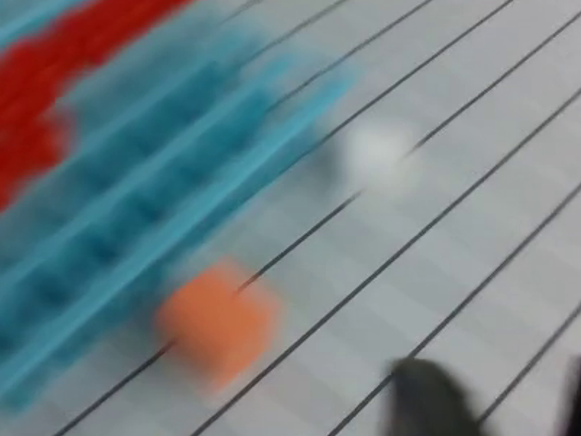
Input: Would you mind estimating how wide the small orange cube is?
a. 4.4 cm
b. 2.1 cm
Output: a.
